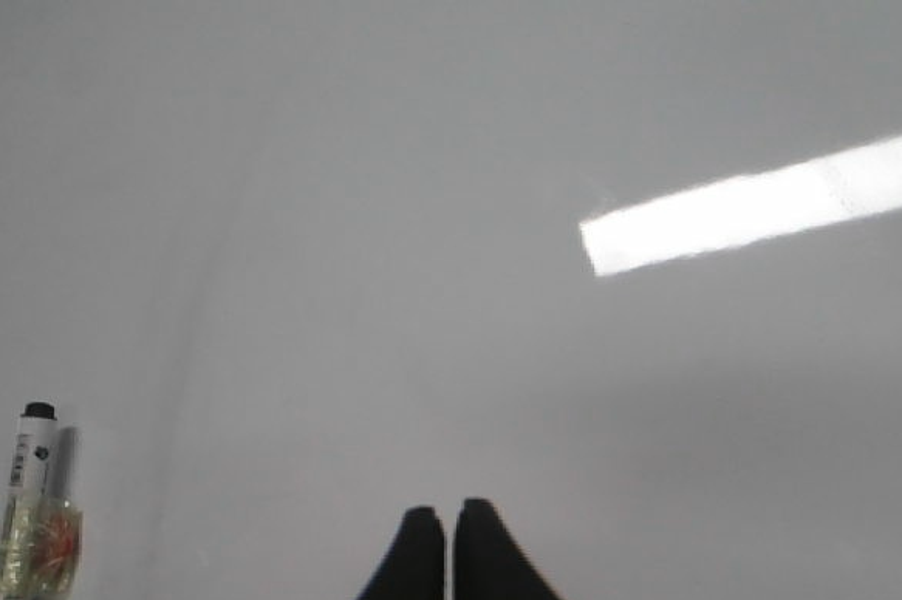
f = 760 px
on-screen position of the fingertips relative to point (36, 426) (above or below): below
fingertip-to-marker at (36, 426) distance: 0.30 m
